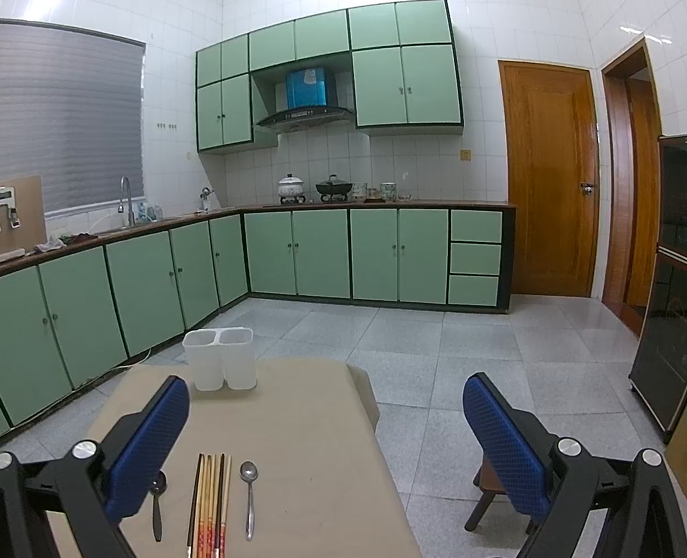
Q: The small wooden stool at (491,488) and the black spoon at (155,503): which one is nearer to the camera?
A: black spoon
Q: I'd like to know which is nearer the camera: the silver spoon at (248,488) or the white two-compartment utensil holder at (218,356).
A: silver spoon
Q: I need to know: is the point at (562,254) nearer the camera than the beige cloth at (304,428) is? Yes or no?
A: no
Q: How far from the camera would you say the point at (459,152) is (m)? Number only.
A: 2.594
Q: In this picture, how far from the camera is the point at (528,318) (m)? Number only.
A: 2.234
